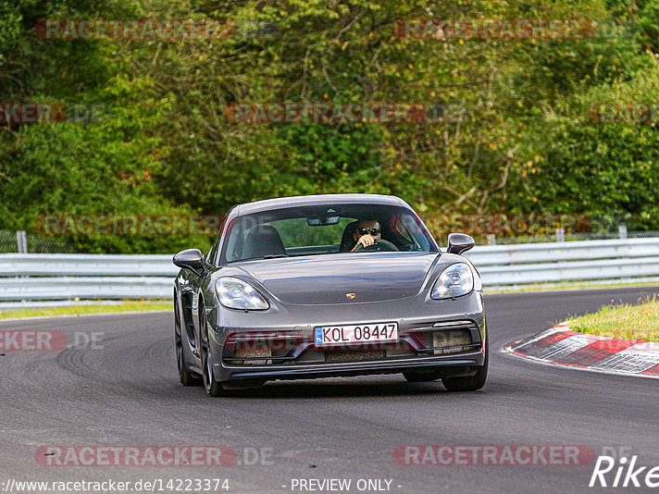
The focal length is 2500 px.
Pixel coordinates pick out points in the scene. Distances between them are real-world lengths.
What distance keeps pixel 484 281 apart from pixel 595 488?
39793 millimetres

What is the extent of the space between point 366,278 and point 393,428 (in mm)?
3201

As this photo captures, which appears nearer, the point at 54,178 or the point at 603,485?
the point at 603,485

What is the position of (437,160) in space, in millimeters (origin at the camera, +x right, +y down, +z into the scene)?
(2858, -2294, 66362)

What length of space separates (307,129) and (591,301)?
92.0 ft

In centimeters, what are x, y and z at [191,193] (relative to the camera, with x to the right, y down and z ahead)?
(-368, -142, 6664)

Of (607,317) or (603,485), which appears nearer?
(603,485)

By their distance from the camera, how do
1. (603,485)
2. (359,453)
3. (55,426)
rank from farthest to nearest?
(55,426) > (359,453) > (603,485)

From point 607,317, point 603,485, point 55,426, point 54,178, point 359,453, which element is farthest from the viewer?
point 54,178

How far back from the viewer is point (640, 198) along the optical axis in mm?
65587

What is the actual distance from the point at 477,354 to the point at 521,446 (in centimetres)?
456

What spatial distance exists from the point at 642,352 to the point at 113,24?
4369cm

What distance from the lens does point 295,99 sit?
6576cm

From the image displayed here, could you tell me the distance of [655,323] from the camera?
23.6 meters

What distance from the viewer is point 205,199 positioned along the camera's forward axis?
66.2 m

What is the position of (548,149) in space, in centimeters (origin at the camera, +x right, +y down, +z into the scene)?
(590, -263, 6747)

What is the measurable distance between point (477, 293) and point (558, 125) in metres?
50.7

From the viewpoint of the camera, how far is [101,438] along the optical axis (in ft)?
46.1

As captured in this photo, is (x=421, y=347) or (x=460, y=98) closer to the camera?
(x=421, y=347)

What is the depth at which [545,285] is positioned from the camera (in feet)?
167

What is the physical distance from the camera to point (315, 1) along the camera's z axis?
62.5 meters

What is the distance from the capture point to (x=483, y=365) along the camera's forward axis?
56.3 ft

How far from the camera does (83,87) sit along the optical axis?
63656 mm
